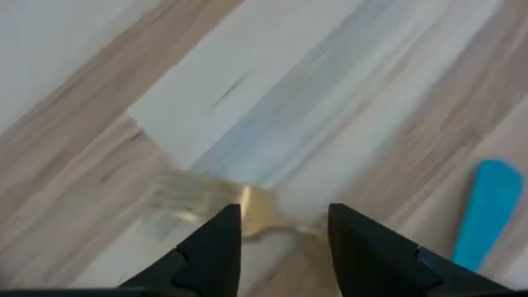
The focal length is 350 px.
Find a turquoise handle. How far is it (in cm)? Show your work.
Location: (495, 195)
Opposite edges: (466, 210), (508, 221)
Span in the image = sqrt((508 - 466)^2 + (221 - 210)^2) = 43 px
Physical span ≈ 1.8 cm
Distance from the camera = focal length * physical span / span in the image = 350 * 1.8 / 43 = 14.7 cm
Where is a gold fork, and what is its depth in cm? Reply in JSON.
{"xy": [191, 195], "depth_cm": 16.3}
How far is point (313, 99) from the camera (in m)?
0.168
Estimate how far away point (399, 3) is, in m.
0.174
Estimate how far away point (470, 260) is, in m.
0.145
